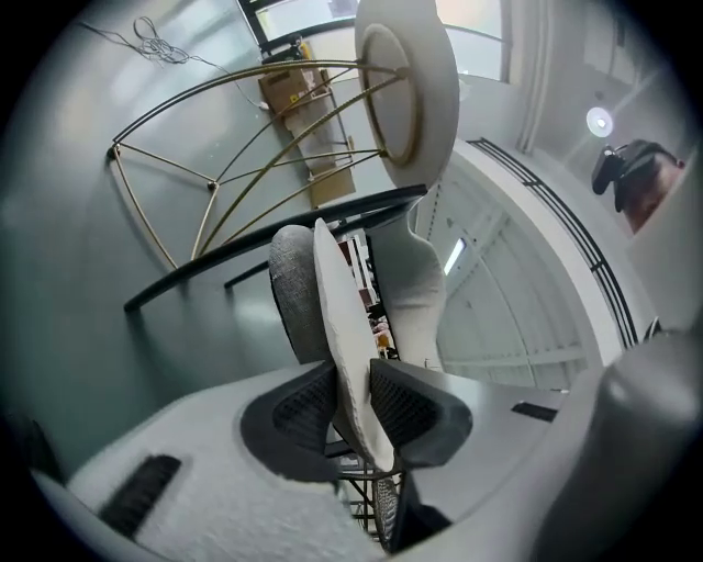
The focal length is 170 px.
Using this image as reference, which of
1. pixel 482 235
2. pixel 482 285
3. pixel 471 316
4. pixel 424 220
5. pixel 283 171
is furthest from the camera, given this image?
pixel 424 220

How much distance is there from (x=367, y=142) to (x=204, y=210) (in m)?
2.976

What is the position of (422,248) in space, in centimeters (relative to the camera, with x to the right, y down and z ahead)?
(23.5, -10.2, 52.2)

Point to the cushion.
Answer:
(342, 318)

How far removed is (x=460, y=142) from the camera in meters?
2.175

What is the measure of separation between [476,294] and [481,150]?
2895 mm

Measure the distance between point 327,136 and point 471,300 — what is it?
14.222 ft

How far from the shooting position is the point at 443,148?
0.184m

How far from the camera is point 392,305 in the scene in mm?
553

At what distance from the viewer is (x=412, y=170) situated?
0.306m

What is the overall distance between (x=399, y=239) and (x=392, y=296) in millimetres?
200

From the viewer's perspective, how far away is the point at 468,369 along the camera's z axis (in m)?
3.589

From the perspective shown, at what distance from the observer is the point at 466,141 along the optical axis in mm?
2351

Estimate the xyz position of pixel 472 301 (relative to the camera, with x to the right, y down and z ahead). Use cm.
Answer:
(274.4, 49.8, 325.2)

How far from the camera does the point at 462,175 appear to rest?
7.781 ft

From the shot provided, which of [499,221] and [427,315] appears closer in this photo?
[427,315]

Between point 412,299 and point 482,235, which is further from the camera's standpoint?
point 482,235

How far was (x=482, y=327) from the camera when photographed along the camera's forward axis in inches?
117.91
